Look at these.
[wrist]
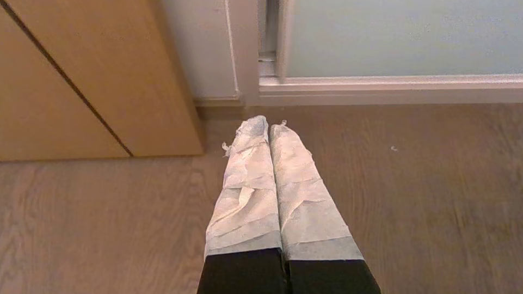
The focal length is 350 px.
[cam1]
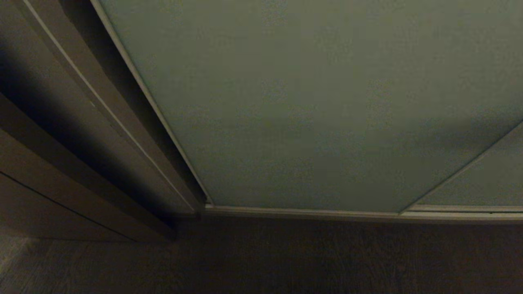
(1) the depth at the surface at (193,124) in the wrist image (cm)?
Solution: Depth: 65.2 centimeters.
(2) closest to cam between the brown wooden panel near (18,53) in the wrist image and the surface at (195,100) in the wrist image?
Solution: The brown wooden panel near (18,53) in the wrist image, I think.
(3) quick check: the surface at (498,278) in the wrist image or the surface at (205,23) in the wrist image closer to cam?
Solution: The closer one is the surface at (205,23) in the wrist image.
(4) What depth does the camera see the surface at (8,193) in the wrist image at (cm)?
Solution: I'd say 75.2 centimeters.
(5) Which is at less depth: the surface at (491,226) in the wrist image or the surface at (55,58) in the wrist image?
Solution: Should be the surface at (55,58) in the wrist image.
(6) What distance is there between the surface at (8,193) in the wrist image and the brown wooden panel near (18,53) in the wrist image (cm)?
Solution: About 46.2 centimeters apart.
